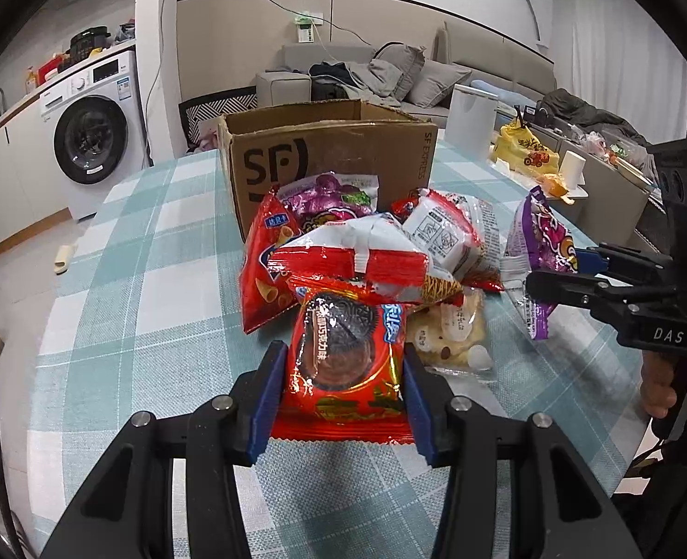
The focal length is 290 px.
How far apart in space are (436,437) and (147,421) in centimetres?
8.3

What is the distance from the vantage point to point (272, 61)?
1.759 m

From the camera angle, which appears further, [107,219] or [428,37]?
[428,37]

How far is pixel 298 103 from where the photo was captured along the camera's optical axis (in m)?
0.366

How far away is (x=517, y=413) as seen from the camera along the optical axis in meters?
0.176

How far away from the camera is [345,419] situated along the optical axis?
104mm

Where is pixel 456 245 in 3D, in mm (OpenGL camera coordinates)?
(89, 26, -212)

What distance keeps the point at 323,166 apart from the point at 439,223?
0.127 metres

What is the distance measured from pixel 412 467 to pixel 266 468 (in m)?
0.094

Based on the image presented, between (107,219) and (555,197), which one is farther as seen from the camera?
(555,197)

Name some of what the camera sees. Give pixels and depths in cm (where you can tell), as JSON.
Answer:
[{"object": "sofa", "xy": [396, 77], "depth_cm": 155.2}, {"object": "washing machine", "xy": [91, 138]}, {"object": "checked tablecloth", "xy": [132, 281], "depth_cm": 25.7}, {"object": "red cookie packet", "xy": [345, 360], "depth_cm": 10.8}, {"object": "yellow bag", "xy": [525, 152], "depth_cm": 82.0}, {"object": "open cardboard box", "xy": [331, 156], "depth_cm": 26.4}]

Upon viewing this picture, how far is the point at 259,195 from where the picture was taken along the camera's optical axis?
26.2 centimetres

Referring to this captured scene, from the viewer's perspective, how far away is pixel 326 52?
171.3 cm

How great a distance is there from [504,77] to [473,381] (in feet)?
11.608

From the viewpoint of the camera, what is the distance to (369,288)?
0.434 feet

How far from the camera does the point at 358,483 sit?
0.145 m

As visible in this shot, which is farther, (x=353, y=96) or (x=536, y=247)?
(x=353, y=96)

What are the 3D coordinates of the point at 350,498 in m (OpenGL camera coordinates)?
(0.005, -0.135, -0.137)
